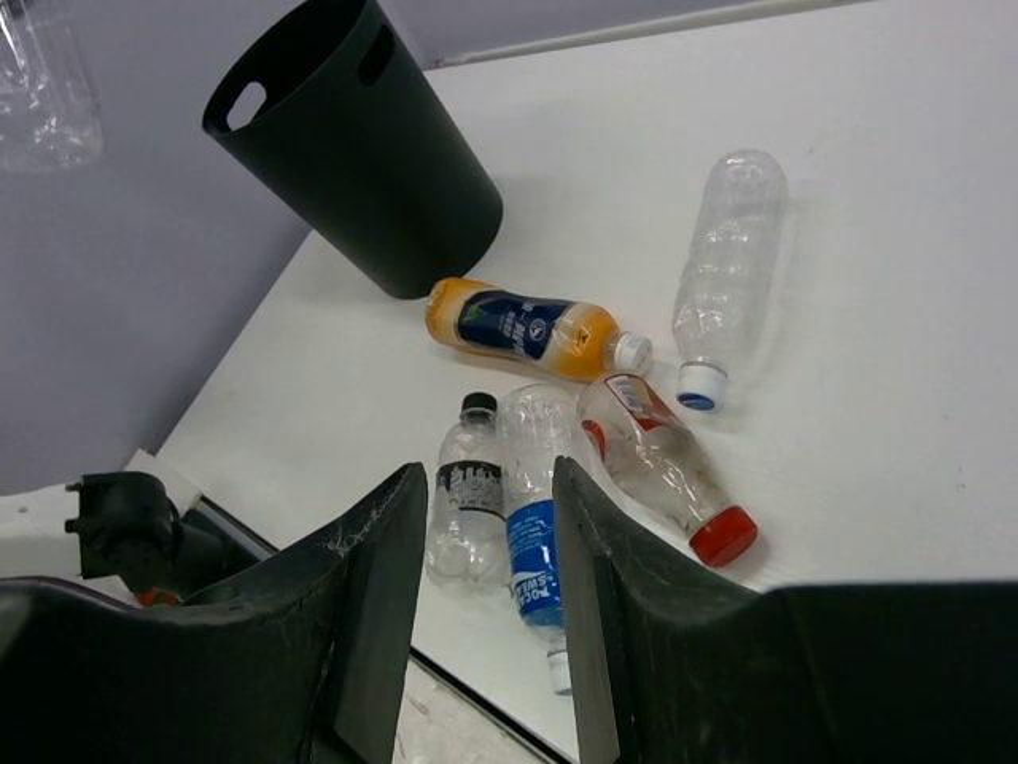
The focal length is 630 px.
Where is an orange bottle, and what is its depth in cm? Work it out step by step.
Position in the image: (575, 341)
Edge pixels: (532, 363), (546, 299)
Size in pixels = sqrt((546 - 532)^2 + (363 - 299)^2) = 66 px
Actual size: about 5.2 cm
Distance from the camera = focal length * actual size / size in pixels = 630 * 5.2 / 66 = 49.6 cm
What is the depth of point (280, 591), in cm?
7.3
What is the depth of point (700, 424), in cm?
45.1
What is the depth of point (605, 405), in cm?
43.3
